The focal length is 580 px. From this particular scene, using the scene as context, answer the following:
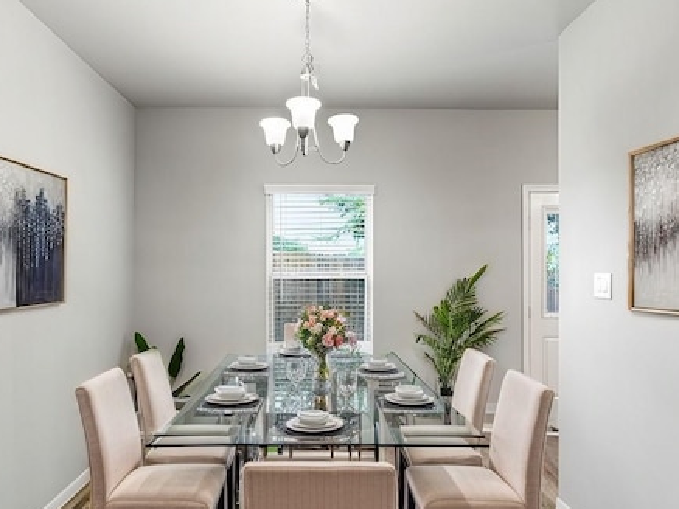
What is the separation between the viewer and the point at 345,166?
16.1ft

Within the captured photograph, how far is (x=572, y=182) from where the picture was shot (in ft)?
10.8

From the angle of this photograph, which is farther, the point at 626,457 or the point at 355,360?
the point at 355,360

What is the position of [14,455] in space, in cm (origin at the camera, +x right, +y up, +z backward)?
(-159, -98, -270)

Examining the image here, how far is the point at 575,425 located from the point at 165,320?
316 cm

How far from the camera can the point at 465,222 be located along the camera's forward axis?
501 cm

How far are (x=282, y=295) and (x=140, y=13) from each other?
8.33 feet

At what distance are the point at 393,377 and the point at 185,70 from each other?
2.46 metres

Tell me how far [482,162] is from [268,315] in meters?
2.23

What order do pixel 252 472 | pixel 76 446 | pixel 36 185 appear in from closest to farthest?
pixel 252 472 < pixel 36 185 < pixel 76 446

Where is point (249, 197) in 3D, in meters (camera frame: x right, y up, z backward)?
(-0.76, 0.47, -4.86)

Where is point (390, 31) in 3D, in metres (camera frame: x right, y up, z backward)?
(0.28, 1.25, -3.34)

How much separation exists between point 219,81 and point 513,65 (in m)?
2.01

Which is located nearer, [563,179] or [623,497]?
[623,497]

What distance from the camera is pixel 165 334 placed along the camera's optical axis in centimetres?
474

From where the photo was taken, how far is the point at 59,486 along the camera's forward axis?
324 centimetres

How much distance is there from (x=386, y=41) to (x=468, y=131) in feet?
5.83

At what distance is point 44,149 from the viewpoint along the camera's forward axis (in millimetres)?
3077

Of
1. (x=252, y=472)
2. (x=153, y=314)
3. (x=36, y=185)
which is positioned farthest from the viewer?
(x=153, y=314)

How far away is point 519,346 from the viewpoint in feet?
16.5

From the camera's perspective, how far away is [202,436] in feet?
6.74

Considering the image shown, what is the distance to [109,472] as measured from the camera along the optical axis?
2100mm
